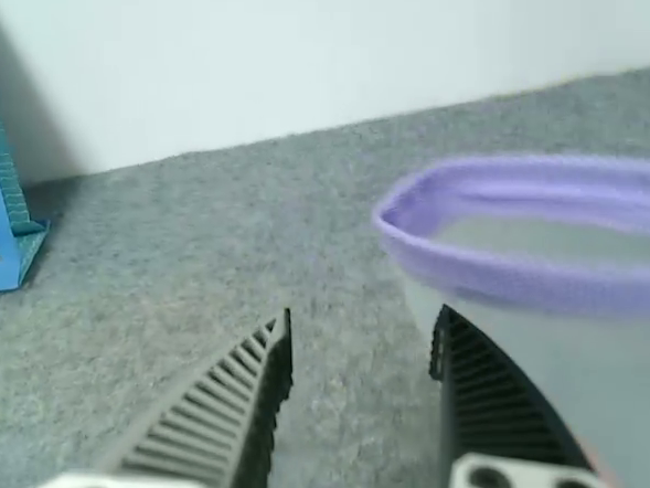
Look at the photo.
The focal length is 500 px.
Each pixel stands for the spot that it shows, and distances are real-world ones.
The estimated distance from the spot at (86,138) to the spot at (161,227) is 12.9 cm.
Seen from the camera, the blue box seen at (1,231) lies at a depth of 39.8 cm.
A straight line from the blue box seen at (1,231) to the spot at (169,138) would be 17.1 cm long.
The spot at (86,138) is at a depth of 48.4 cm.
